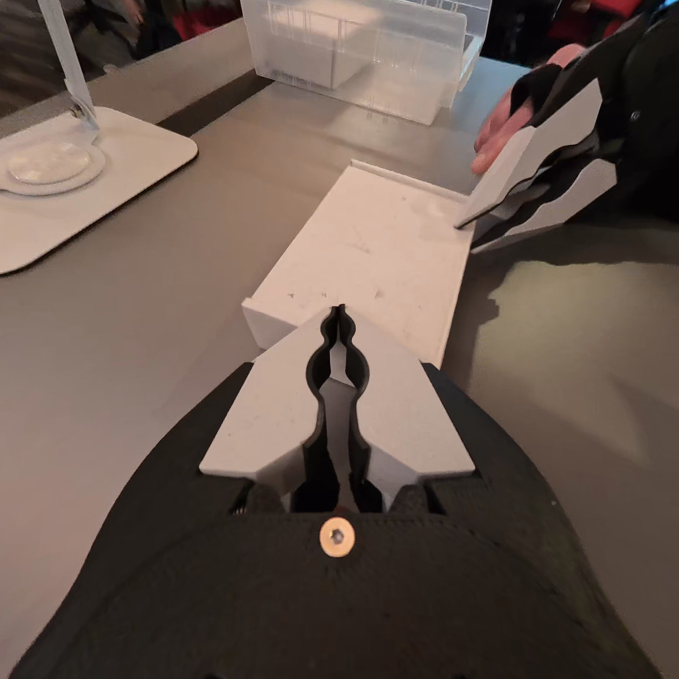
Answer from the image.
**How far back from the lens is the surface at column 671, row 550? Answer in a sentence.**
The distance between the lens and the surface at column 671, row 550 is 15.5 cm.

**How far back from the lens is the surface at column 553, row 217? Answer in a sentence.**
The distance between the lens and the surface at column 553, row 217 is 19.2 cm.

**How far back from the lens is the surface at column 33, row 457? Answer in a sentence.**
The distance between the lens and the surface at column 33, row 457 is 15.3 cm.

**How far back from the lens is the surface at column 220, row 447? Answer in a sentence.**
The distance between the lens and the surface at column 220, row 447 is 6.8 cm.

